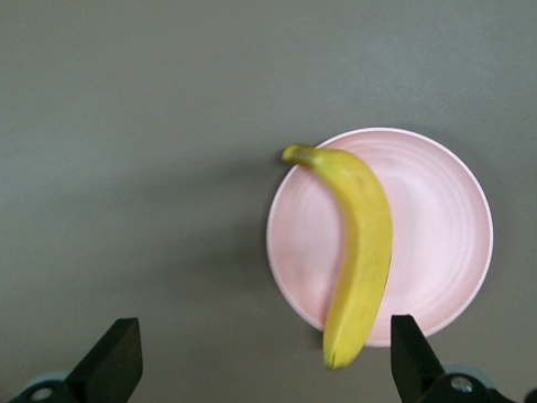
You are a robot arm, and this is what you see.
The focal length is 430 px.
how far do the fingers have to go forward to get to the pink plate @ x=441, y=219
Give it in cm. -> 22.1 cm
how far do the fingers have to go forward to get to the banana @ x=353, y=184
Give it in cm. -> 19.1 cm
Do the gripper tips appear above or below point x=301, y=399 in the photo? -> above
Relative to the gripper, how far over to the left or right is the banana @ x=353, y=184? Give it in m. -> right 0.062 m
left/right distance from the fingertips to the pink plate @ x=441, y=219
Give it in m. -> right 0.147 m
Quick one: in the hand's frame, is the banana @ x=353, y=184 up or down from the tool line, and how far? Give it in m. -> up 0.025 m
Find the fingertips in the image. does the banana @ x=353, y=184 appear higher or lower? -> higher
